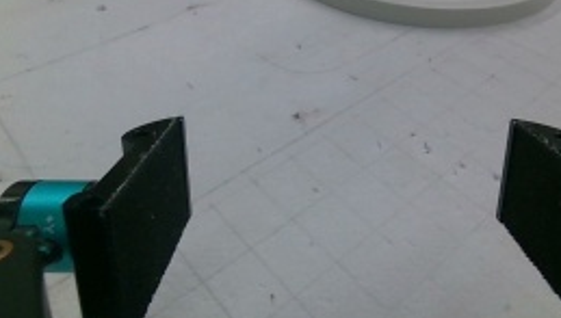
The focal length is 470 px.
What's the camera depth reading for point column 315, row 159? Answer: 19.9 centimetres
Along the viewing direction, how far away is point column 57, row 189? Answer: 8.4 centimetres
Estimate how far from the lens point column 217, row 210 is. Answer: 18.1 centimetres
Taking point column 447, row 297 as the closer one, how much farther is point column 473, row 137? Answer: 5.2 centimetres
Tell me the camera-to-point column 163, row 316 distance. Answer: 15.2 centimetres
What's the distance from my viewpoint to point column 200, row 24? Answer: 27.6 centimetres
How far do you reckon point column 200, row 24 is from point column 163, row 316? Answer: 17.9 centimetres
